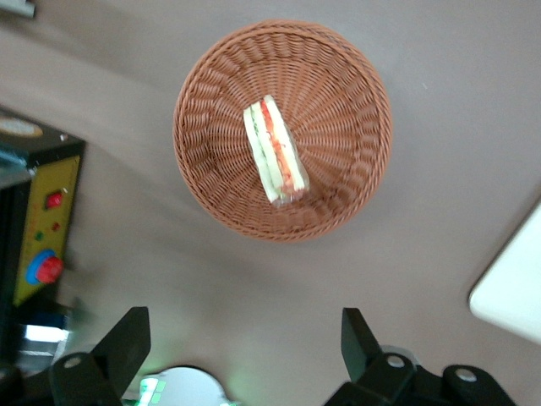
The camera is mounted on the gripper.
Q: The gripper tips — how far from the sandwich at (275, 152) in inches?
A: 10.7
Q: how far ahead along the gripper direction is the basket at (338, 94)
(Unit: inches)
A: 12.7
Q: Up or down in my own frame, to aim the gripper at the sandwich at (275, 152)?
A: up
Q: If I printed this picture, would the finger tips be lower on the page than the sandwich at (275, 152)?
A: yes
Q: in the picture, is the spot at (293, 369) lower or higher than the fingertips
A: lower
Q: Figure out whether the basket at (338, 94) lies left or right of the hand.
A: right
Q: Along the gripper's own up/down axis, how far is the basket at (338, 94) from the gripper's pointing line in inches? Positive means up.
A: +6.2
